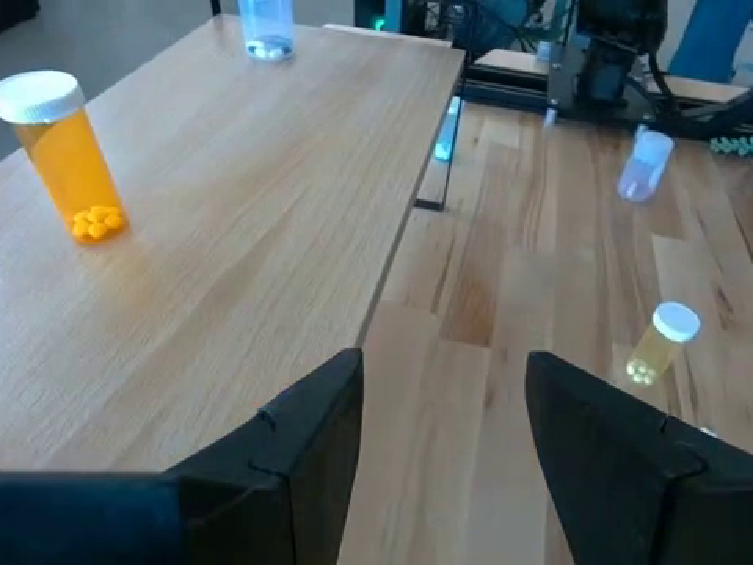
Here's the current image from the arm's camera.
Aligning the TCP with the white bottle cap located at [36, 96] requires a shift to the left.
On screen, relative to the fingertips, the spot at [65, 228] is higher.
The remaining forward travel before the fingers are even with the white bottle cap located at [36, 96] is 81 mm.
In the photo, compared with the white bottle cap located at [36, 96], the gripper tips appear lower.
